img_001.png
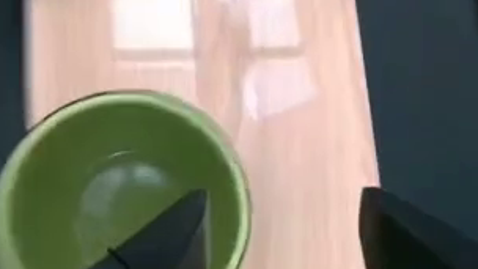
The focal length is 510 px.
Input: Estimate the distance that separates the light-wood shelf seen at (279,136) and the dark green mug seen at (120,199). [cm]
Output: 12.0 centimetres.
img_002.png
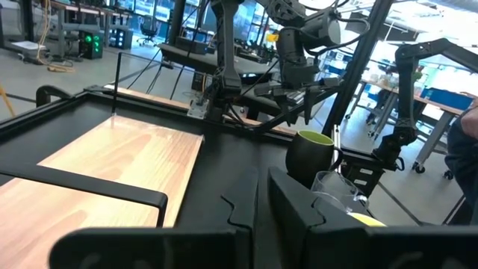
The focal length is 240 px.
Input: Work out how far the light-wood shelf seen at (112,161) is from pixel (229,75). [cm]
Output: 41.3 centimetres.
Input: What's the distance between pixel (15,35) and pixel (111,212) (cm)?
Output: 497.5 centimetres.
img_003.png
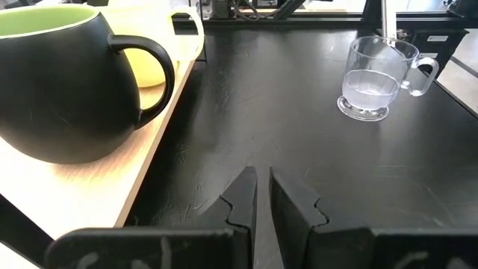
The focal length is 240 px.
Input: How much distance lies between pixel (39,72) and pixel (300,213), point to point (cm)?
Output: 16.9 centimetres.
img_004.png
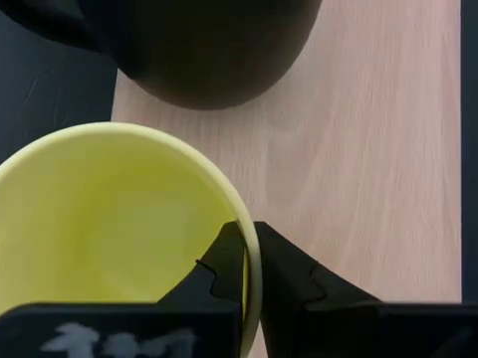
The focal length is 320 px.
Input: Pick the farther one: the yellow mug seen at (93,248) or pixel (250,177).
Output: Pixel (250,177).
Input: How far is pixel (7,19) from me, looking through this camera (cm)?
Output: 23.5 centimetres.
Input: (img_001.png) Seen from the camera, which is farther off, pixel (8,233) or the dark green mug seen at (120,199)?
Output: The dark green mug seen at (120,199).
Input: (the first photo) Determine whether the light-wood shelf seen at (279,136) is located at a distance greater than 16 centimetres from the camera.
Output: Yes.
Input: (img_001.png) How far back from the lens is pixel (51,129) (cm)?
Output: 16.7 centimetres.
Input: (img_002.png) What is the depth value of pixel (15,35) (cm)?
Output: 366.0 centimetres.
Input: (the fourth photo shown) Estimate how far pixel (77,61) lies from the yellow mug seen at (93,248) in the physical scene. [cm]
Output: 16.5 centimetres.
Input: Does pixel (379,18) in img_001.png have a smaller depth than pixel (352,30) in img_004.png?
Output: No.
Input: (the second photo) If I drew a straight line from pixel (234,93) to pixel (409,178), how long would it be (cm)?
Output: 351.8 centimetres.
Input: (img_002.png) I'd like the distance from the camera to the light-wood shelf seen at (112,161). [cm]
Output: 38.4 centimetres.
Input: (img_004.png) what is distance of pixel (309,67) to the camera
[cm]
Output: 18.8 centimetres.
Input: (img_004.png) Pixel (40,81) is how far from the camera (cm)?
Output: 22.8 centimetres.
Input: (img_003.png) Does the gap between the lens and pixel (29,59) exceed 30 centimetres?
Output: No.
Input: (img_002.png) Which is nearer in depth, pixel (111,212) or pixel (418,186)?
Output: Pixel (111,212).
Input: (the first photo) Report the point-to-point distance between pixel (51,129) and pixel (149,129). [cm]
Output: 3.6 centimetres.
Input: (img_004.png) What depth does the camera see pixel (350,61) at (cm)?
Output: 18.8 centimetres.
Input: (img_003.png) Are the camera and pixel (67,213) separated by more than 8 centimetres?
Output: Yes.
